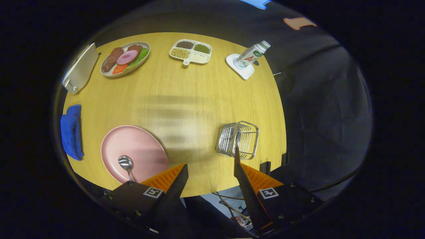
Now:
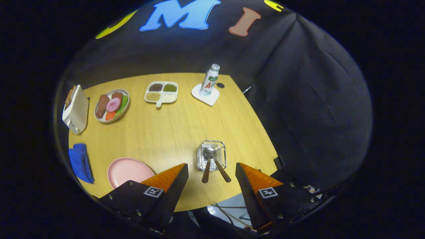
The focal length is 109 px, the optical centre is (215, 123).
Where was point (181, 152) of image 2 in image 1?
[201, 126]
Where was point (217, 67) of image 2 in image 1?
[268, 44]
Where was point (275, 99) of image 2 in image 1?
[300, 95]
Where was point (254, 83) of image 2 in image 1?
[284, 71]
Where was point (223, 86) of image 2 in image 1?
[257, 64]
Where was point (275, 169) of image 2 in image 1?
[280, 165]
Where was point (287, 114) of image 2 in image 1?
[305, 113]
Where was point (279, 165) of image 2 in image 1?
[284, 161]
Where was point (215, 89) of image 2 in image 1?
[251, 65]
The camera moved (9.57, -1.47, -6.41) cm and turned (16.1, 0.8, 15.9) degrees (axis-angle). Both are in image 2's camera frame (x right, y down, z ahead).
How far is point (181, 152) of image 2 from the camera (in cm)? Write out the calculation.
Match in image 1: (201, 126)
Lens distortion: too large to triangulate
Depth by eye ≈ 37.1 cm
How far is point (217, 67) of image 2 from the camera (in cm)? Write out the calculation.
Match in image 1: (268, 44)
Lens distortion: too large to triangulate
Depth by eye ≈ 41.4 cm
